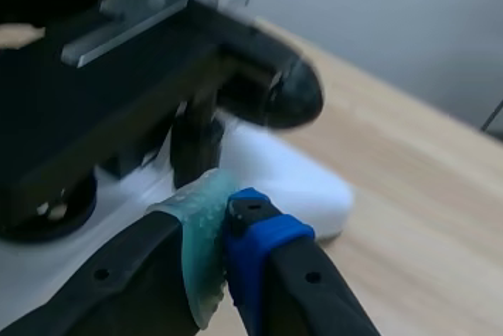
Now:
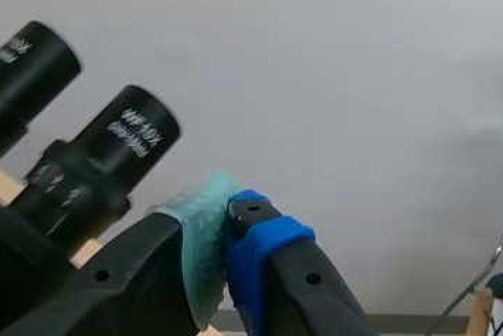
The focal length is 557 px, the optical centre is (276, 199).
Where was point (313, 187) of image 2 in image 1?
out of view
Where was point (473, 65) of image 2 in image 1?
out of view
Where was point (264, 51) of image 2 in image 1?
out of view
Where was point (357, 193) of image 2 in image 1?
out of view
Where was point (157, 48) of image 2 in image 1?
out of view
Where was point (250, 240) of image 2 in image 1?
on the gripper
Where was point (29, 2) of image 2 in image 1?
out of view
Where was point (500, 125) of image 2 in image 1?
out of view
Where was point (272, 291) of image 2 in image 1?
on the gripper
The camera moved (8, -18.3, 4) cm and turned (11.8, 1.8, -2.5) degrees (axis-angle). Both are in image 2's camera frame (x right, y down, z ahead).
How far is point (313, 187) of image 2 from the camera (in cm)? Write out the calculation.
Same point in image 1: out of view, so can't triangulate
Depth ≈ 127.7 cm
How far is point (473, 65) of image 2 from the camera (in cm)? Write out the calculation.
Same point in image 1: out of view, so can't triangulate
Depth ≈ 112.0 cm
